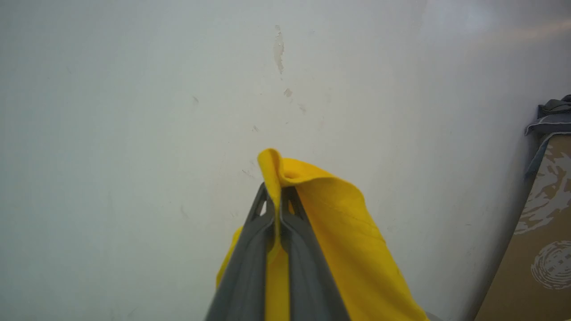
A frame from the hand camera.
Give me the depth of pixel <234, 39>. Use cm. 40cm
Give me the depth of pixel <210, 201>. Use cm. 43cm
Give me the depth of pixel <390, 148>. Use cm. 53cm
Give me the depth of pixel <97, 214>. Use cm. 38cm
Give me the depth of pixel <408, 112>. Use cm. 53cm
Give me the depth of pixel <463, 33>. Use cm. 55cm
